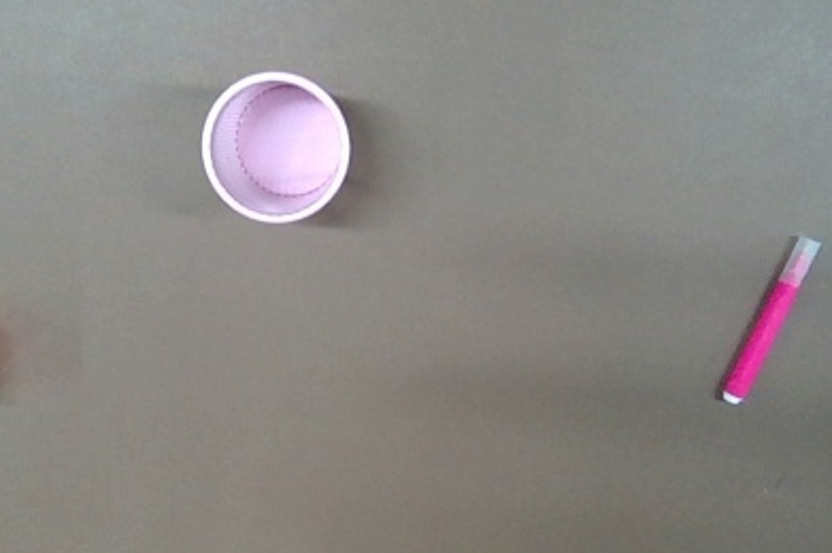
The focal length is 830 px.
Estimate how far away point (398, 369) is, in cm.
63.9
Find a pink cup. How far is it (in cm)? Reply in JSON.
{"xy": [277, 141], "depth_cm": 58.2}
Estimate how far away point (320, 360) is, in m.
0.639
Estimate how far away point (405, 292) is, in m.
0.622
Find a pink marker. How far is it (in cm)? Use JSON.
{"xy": [779, 305], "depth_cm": 60.7}
